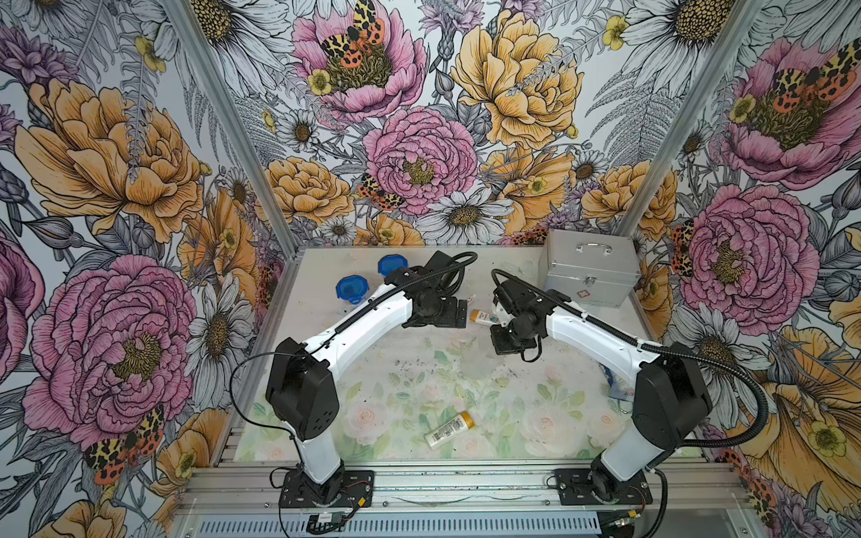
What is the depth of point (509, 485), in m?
0.768
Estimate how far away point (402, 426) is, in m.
0.842
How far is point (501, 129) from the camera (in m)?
0.943
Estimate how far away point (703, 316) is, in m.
0.869
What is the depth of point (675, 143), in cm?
94.7
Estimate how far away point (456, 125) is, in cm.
93.7
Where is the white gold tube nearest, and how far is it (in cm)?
(463, 422), 82.6 cm
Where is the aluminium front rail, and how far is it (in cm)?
(510, 500), 74.5 cm
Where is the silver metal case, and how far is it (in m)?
(603, 269), 0.984 m
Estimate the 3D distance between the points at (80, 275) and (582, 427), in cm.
104.2
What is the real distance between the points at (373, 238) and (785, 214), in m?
1.091
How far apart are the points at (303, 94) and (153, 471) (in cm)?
90.0
